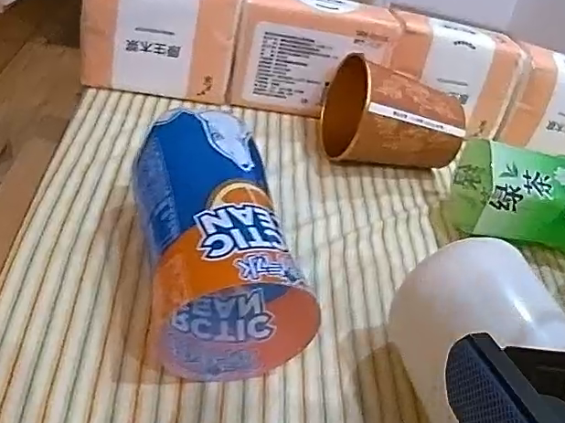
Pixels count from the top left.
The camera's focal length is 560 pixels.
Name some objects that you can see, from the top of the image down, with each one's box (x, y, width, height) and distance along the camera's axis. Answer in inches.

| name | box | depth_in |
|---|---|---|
| brown paper cup | [319, 54, 146, 114] | 13.3 |
| blue orange plastic cup | [133, 109, 187, 272] | 7.8 |

